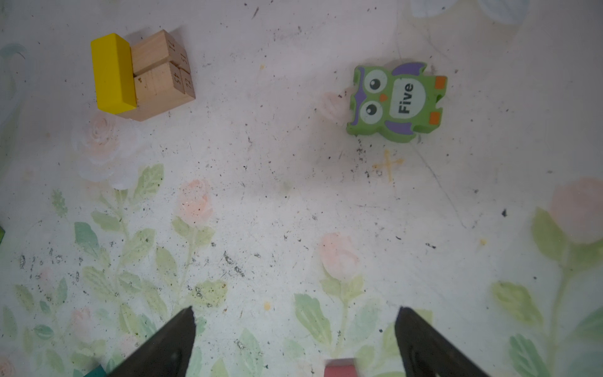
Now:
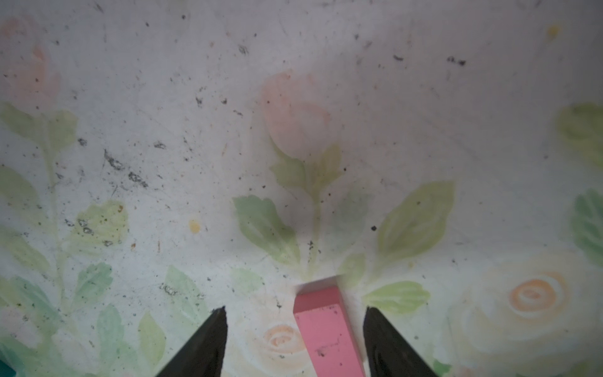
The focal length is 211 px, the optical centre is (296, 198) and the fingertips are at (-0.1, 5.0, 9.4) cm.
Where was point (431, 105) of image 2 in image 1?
[417, 265]
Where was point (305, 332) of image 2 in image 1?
out of view
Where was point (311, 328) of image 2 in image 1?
out of view
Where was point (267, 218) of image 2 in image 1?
[313, 310]
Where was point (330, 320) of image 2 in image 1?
out of view
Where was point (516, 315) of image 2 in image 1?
out of view
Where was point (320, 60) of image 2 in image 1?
[355, 230]
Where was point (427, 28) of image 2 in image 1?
[414, 227]
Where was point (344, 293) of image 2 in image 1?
[358, 372]
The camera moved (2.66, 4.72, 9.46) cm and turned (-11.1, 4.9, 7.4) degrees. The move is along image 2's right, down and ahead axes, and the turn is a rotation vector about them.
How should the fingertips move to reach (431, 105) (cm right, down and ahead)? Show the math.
Match in image 1: (417, 265)
Lens distortion: small, but non-square pixels can throw off triangulation
Depth by eye ~ 10.3 cm
Right of the camera ~ 6.6 cm
Down from the camera ~ -4.3 cm
From the fingertips = (right, down, depth) - fingertips = (6.6, -4.3, 10.3) - (-0.1, 5.0, 9.4) = (6.7, -9.3, 0.9) cm
Is that point where the fingertips would close? no
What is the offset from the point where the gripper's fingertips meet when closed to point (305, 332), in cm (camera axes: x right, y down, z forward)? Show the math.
Match in image 1: out of view, so can't triangulate
Depth by eye ~ 12.6 cm
Right of the camera ~ 0.6 cm
Down from the camera ~ 7.4 cm
From the fingertips = (right, down, depth) - fingertips = (0.6, 7.4, 12.6) - (-0.1, 5.0, 9.4) = (0.7, 2.4, 3.2) cm
Is that point where the fingertips would close? no
